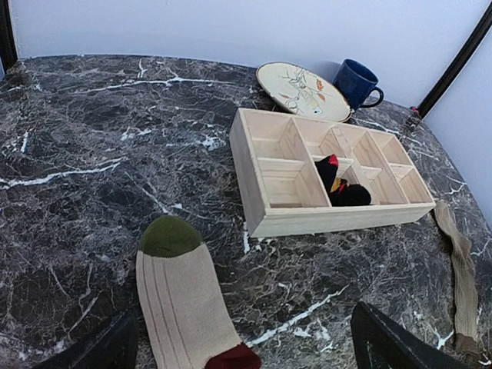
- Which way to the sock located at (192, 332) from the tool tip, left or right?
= left
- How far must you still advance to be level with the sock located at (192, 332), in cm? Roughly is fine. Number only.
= 7
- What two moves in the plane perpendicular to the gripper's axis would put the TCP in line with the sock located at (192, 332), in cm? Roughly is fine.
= 4 left; 12 down
